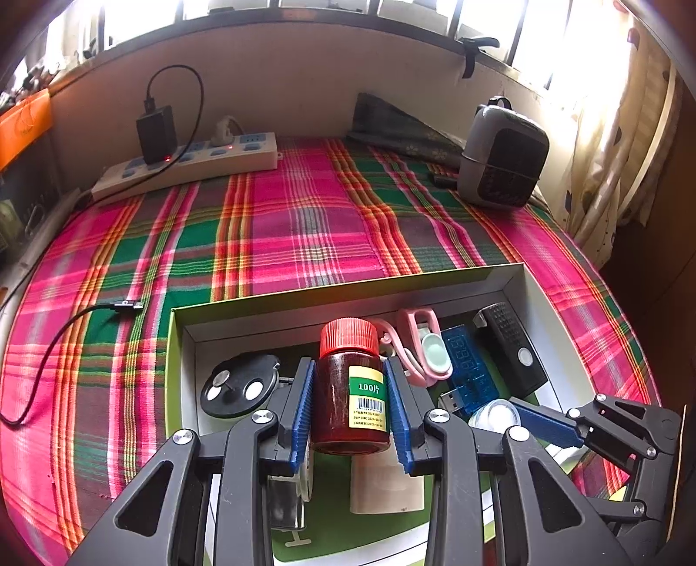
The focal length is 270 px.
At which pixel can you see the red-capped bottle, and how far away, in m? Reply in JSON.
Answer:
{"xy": [351, 388], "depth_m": 0.095}

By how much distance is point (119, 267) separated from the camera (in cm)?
16.9

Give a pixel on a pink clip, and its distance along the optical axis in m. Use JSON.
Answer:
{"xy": [416, 346], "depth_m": 0.141}

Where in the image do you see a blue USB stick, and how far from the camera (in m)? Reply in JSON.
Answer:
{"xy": [468, 374], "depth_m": 0.141}

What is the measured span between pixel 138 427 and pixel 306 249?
0.174 meters

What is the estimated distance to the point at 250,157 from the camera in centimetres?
26.4

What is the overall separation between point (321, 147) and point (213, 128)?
16.7cm

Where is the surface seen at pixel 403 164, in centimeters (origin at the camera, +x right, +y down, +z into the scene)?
(7.8, -18.4, 33.8)

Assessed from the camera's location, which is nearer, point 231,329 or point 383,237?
point 231,329

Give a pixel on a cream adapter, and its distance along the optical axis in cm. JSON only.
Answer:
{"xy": [384, 488], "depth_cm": 9.4}

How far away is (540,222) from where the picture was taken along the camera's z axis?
32.4 centimetres

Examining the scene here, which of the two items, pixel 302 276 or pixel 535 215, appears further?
pixel 535 215

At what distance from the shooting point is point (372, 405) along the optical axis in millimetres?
93

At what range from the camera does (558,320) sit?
14.9 centimetres

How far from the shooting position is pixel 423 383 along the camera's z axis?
0.442 ft

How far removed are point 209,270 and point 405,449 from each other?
17.5 centimetres

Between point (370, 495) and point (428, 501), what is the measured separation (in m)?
0.042

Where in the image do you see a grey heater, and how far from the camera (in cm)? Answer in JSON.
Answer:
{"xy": [503, 152], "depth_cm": 23.3}

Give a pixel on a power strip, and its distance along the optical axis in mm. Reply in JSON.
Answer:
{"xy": [191, 163], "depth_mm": 242}

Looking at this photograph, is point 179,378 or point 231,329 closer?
point 179,378

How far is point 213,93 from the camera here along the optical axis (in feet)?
0.860

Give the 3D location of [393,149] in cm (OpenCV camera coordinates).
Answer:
(7.0, -22.3, 36.3)

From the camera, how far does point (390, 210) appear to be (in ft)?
0.807
